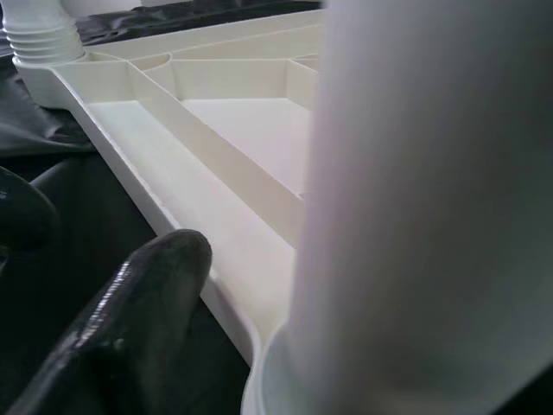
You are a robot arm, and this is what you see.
[request] Estimate depth: point (272,204).
[reply] 14.7 cm
[request] Out of point (524,93) and the leg at (416,217), which is closer in?
[reply] point (524,93)
[request] How much more distant than point (411,152) is point (85,81)?
[reply] 16.3 cm
[request] Which one is deeper in the image, point (152,230) or point (512,156)?
[reply] point (152,230)
[request] How far back from the lens is point (187,157)?
[reply] 19.8 cm
